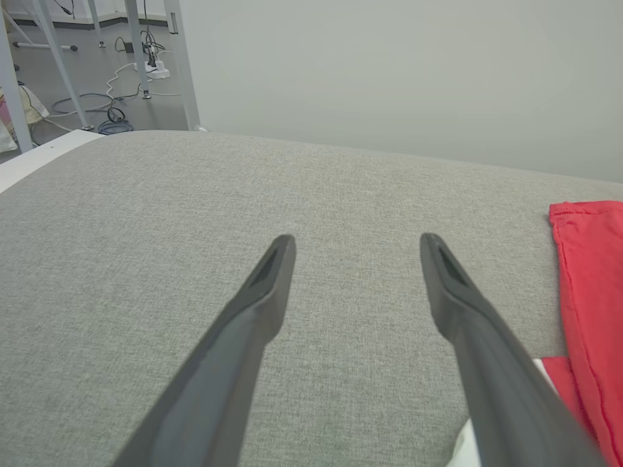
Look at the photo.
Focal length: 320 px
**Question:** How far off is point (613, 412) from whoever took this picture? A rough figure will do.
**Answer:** Roughly 14 cm from the viewpoint.

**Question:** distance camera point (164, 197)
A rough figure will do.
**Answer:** The depth is 30 cm.

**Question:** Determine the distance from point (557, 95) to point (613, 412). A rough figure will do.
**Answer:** Straight line: 58 cm.

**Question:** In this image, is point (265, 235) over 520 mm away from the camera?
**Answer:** No.

